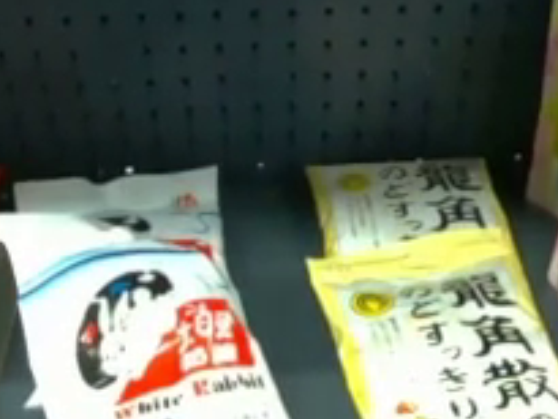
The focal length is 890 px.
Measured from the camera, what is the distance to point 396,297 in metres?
0.537

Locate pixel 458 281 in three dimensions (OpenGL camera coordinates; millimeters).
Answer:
(111, -46, -548)

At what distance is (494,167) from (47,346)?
1.137 feet

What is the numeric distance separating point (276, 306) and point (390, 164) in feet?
0.484

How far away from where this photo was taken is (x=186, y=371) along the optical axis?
0.462m

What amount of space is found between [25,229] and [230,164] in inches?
7.16

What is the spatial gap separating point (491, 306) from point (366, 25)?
0.645 feet

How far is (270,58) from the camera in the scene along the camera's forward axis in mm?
603

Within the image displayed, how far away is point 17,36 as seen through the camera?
584 mm

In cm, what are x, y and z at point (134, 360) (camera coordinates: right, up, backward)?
(-7.6, -8.1, -47.4)

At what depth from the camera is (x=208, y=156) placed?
64.8 centimetres

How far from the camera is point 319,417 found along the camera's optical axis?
48.9cm

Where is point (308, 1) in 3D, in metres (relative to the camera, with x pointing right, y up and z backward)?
(0.020, 0.126, -0.579)

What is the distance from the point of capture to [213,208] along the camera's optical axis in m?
0.622

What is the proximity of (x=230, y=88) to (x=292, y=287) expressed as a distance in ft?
0.469

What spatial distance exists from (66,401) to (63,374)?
15mm

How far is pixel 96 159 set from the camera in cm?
64.3

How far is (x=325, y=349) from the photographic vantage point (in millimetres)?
527
